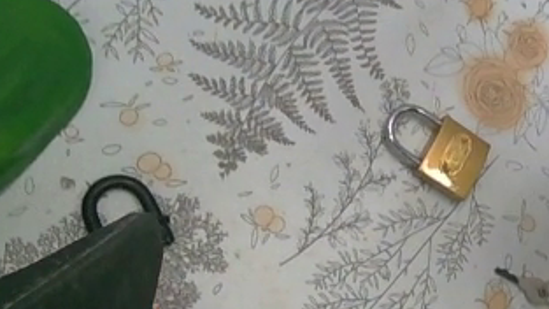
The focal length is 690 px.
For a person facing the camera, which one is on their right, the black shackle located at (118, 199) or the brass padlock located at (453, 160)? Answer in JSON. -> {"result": "the black shackle"}
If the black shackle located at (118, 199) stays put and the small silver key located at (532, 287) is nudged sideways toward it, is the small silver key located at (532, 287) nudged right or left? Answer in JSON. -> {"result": "left"}
